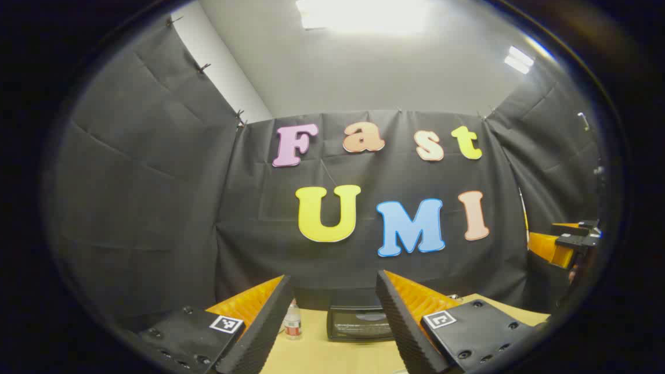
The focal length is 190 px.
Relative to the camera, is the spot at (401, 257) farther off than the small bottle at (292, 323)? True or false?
True.
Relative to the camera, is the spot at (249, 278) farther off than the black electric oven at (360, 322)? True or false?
True.
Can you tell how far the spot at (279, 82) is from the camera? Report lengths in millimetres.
2581 millimetres.
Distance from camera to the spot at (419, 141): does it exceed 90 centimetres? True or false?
True.
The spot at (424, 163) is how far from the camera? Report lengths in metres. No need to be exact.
1.07 metres.
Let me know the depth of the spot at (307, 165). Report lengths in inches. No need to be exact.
47 inches.
